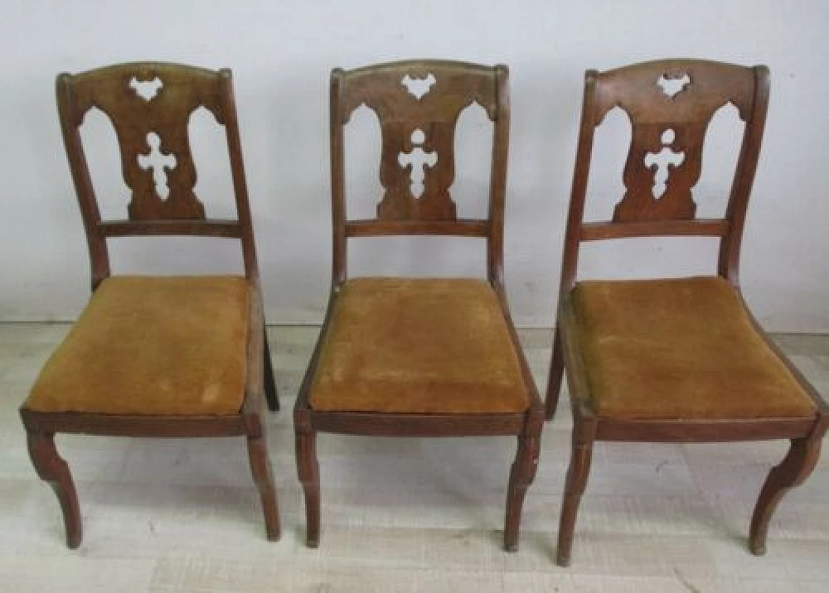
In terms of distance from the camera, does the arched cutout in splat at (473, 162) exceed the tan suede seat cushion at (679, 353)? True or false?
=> True
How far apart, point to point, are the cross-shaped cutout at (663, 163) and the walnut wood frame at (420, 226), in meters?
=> 0.617 meters
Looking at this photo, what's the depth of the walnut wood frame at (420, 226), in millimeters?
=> 2315 millimeters
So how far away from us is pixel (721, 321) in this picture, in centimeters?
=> 216.1 centimeters
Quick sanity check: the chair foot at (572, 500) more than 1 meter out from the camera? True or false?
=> True
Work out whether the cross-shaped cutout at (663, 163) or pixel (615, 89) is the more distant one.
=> The cross-shaped cutout at (663, 163)
